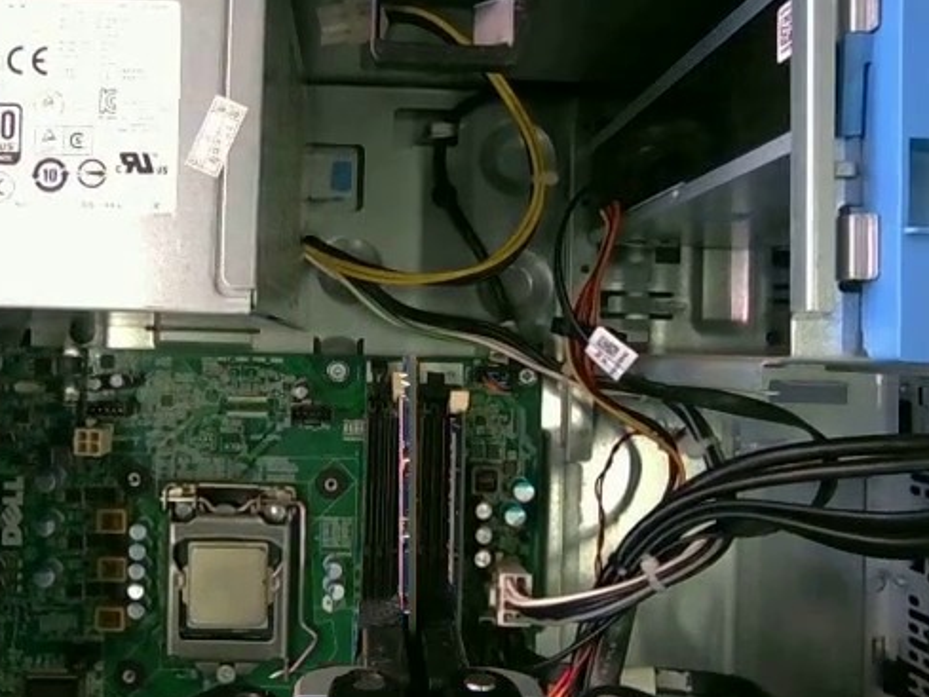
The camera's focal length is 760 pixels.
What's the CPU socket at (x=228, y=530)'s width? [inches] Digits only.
1.8

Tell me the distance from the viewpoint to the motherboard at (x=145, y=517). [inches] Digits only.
11.2

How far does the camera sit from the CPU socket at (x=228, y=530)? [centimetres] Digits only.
28.1

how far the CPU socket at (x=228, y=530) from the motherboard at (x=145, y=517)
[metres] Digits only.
0.033

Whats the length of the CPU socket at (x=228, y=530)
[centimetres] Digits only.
6.5

